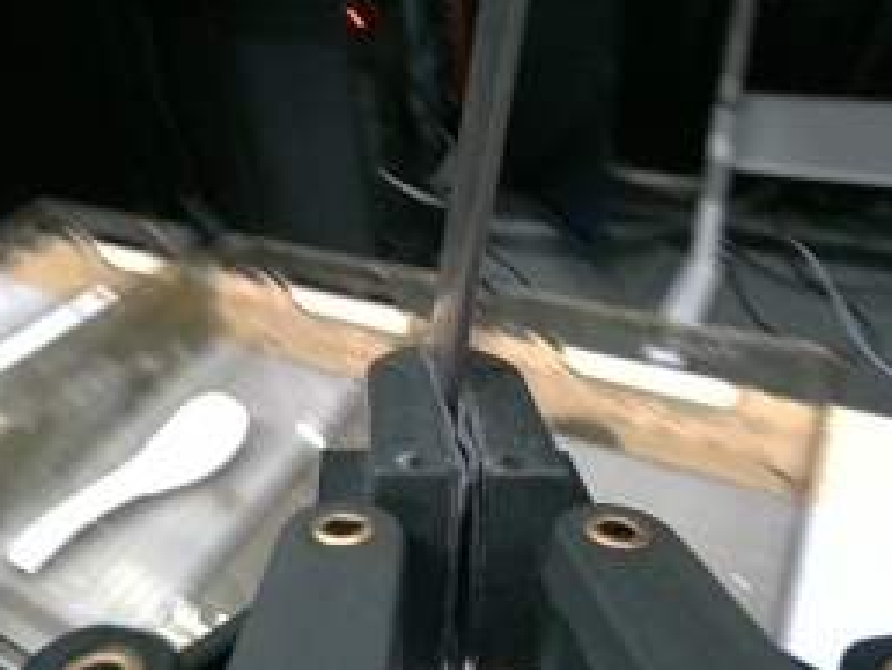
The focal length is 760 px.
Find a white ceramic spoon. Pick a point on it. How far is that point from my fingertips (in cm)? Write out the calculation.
Where the fingertips would meet: pixel (419, 394), depth ≈ 11.2 cm
White ceramic spoon: pixel (196, 446), depth ≈ 40.6 cm
Forward = object depth - fingertip depth = 40.6 - 11.2 = 29.4 cm
Right of the fingertips ≈ -9.7 cm
Down from the fingertips ≈ 4.5 cm
Straight-line distance = √(forward² + right² + down²) = √(29.4² + (-9.7)² + 4.5²) = 31.3 cm
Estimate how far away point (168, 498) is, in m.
0.399
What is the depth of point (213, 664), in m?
0.063
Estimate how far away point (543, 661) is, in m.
0.075
